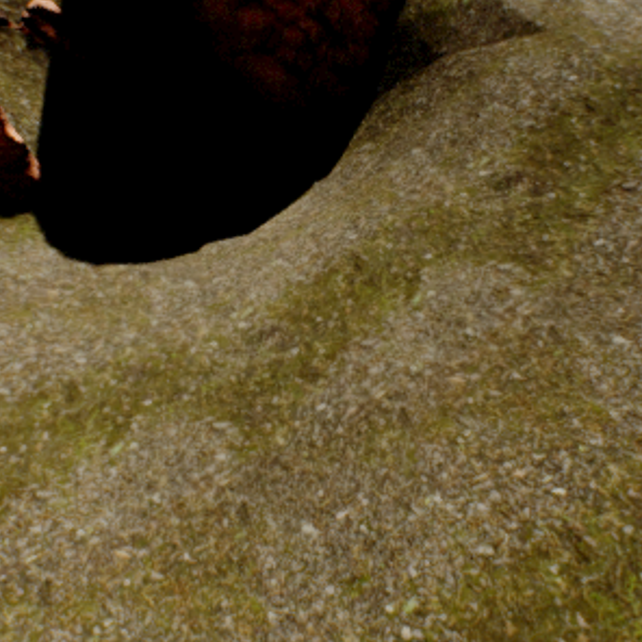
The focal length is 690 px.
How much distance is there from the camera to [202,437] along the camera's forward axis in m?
6.29

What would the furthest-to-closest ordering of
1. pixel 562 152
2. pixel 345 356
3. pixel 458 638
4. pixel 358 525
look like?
pixel 562 152 > pixel 345 356 > pixel 358 525 > pixel 458 638

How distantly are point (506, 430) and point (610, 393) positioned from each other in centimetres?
90

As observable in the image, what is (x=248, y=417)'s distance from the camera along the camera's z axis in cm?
638

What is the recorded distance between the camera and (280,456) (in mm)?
6103

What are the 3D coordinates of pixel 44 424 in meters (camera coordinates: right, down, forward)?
(-2.52, 0.88, 6.51)

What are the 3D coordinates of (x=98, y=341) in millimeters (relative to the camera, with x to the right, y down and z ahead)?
(-2271, 162, 7173)

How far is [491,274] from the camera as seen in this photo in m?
6.60

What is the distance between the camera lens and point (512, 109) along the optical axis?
296 inches

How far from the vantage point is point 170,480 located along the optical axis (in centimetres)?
607

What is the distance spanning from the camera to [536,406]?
584 centimetres

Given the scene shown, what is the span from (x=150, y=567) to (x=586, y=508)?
3286 millimetres

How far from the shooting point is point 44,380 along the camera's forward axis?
681cm

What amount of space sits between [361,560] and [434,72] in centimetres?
589

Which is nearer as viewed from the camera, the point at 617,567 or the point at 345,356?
the point at 617,567

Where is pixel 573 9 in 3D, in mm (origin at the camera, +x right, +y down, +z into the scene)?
(3052, -3770, 7919)

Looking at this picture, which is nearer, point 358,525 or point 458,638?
point 458,638

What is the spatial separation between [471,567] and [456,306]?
2228 mm

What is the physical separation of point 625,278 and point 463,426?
2039 millimetres

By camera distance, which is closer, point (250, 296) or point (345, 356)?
point (345, 356)

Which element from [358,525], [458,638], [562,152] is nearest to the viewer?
[458,638]

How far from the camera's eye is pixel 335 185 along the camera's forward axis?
28.5ft

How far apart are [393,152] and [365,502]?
4.29 meters
